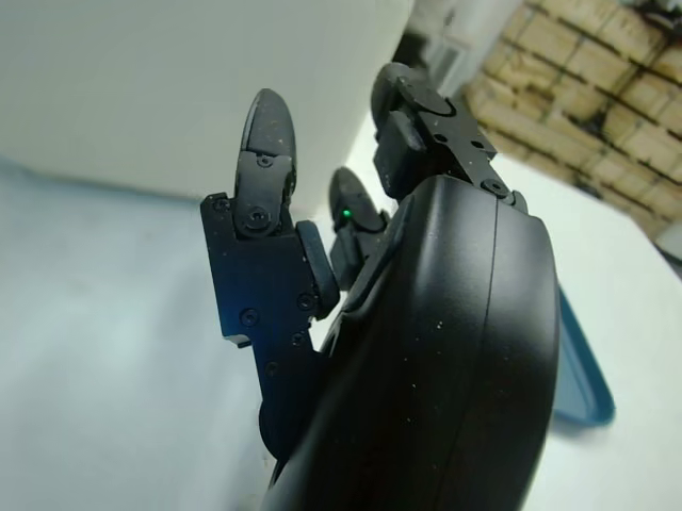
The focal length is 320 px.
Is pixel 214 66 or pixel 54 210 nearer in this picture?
pixel 214 66

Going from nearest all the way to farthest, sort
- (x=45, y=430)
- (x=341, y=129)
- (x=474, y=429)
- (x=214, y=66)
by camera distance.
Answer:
(x=474, y=429) < (x=45, y=430) < (x=214, y=66) < (x=341, y=129)

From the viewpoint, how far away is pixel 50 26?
0.168 m

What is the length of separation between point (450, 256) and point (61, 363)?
215 mm

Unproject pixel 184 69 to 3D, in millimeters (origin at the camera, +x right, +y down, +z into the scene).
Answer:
(-87, -109, 192)

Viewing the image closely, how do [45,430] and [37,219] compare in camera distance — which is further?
[37,219]

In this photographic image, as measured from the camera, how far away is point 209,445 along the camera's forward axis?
0.175 meters

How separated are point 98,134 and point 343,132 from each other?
170mm

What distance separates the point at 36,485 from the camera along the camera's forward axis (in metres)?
0.141

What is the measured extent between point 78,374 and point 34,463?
44 millimetres

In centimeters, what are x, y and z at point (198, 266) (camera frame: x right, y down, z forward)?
(-9.8, 1.3, 24.1)

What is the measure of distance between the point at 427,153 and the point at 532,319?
0.054 m

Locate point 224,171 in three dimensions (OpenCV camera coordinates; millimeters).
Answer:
(-83, -62, 253)

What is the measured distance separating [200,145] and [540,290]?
232mm

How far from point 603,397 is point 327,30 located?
0.372m

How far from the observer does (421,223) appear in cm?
6.8

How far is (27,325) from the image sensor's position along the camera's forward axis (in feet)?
0.591

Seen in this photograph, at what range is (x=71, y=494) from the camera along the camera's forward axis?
0.144 meters

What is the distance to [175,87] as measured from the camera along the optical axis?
0.657 feet

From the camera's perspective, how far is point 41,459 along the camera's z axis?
5.81 inches

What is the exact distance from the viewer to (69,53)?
0.180 m

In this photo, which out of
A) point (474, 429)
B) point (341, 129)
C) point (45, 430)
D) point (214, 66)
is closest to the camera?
point (474, 429)
